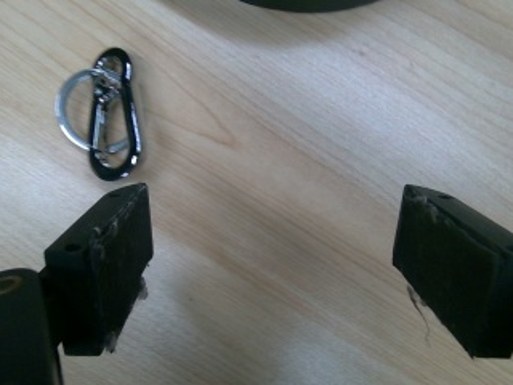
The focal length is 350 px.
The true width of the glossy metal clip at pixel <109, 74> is 3.0 cm.
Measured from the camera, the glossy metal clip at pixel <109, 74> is 12.4 cm away.
